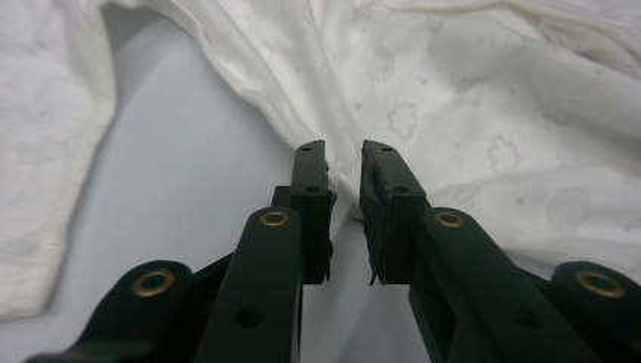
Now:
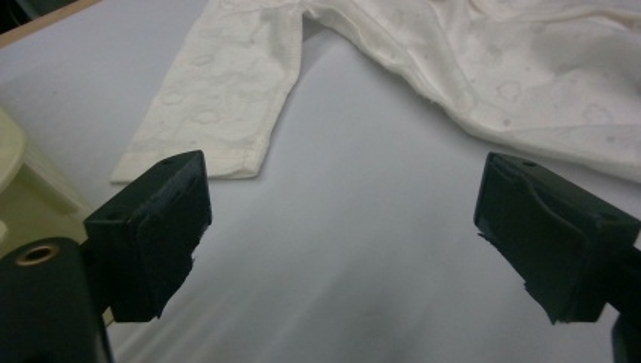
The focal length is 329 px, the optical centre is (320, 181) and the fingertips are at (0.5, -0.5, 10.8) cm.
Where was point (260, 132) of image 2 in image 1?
[50, 225]
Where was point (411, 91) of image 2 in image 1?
[272, 133]
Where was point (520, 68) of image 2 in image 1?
[416, 81]
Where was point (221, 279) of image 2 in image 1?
out of view
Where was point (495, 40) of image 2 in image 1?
[384, 39]
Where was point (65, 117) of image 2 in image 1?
out of view
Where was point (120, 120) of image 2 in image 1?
out of view
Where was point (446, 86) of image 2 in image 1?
[321, 122]
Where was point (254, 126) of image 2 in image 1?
[42, 211]
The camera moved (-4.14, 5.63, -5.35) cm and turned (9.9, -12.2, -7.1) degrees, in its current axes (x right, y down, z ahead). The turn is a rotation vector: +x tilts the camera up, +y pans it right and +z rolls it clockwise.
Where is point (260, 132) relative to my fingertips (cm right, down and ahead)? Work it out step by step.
Match in image 1: (50, 225)
Lens distortion: small
With the camera's turn undone = (50, 225) rotated by (-9.9, 12.2, 7.1) degrees = (140, 248)
Parallax in x = 140 - 260 = -120 px
Pixels from centre = 140 - 320 = -180 px
Depth = (focal length * move right - pixels from centre * move ahead) / parallax = (329 * (-4.14) - (-180) * (-5.35)) / (-120) = (-1362.06 - 963) / (-120) = -2325.06 / (-120) = 19.4 cm
Right of the camera = (x - centre x) * depth / focal length = (260 - 320) * 19.4 / 329 = -3.5 cm
Down from the camera = (y - centre y) * depth / focal length = (132 - 181) * 19.4 / 329 = -2.9 cm
From the fingertips = (right, down, depth) - fingertips = (-3.5, -2.9, 19.4) - (0.5, -0.5, 10.8) = (-4.0, -2.4, 8.6) cm
Would the fingertips close on that exact spot? no
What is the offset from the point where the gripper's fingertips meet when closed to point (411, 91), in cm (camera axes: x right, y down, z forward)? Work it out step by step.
Match in image 1: (272, 133)
Lens distortion: small
With the camera's turn undone = (272, 133) rotated by (-9.9, 12.2, 7.1) degrees = (345, 189)
Parallax in y = 189 - 91 = 98 px
Pixels from centre = 189 - 181 = 8 px
Depth = (focal length * move down - pixels from centre * move ahead) / parallax = (329 * 5.63 - 8 * (-5.35)) / 98 = (1852.27 - (-42.8)) / 98 = 1895.07 / 98 = 19.3 cm
Right of the camera = (x - centre x) * depth / focal length = (411 - 320) * 19.3 / 329 = 5.3 cm
Down from the camera = (y - centre y) * depth / focal length = (91 - 181) * 19.3 / 329 = -5.3 cm
From the fingertips = (right, down, depth) - fingertips = (5.3, -5.3, 19.3) - (0.5, -0.5, 10.8) = (4.8, -4.8, 8.5) cm
Would the fingertips close on that exact spot? no
